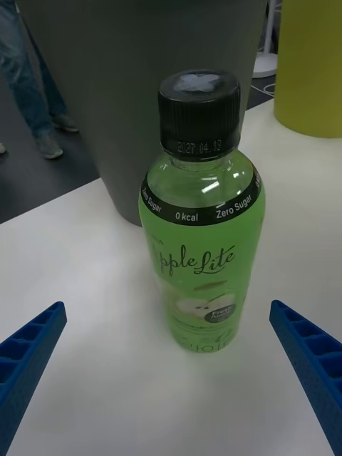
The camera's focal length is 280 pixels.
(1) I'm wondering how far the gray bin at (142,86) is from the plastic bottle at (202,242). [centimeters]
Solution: Roughly 13.2 cm in a straight line.
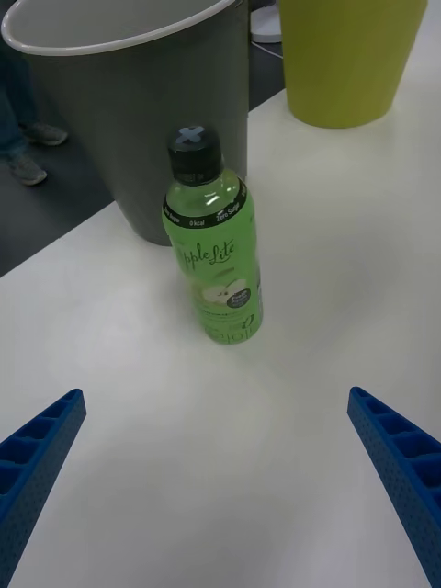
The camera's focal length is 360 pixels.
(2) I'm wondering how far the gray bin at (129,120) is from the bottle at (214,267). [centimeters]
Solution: Roughly 14.4 cm in a straight line.
